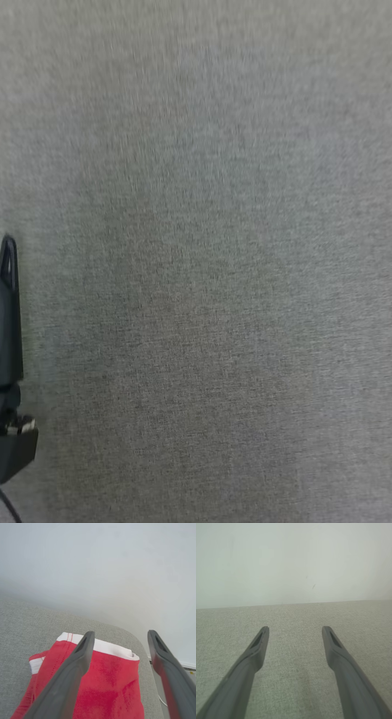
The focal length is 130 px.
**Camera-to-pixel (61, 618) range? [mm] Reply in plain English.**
289 mm, roughly.

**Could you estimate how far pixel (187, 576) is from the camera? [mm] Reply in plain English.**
Approximately 339 mm.

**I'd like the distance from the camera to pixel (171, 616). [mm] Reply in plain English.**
456 mm.

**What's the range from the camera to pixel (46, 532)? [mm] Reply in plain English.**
The depth is 284 mm.

